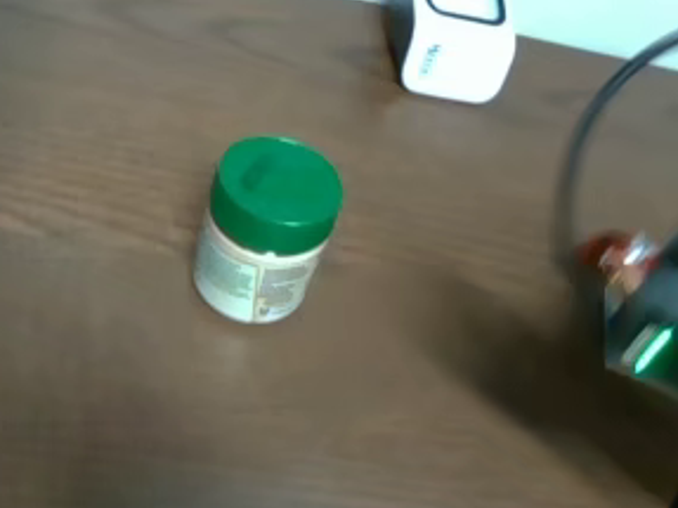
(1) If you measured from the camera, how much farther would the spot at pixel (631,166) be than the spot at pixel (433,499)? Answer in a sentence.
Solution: With the spot at pixel (433,499) set to zero depth, the spot at pixel (631,166) sits at 10.2 inches.
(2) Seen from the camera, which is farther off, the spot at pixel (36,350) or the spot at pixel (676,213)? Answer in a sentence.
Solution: As for the spot at pixel (36,350) and the spot at pixel (676,213), the farther away is the spot at pixel (676,213).
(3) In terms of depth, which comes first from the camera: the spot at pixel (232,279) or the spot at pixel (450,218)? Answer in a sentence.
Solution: Between the spot at pixel (232,279) and the spot at pixel (450,218), the lens is nearest to the spot at pixel (232,279).
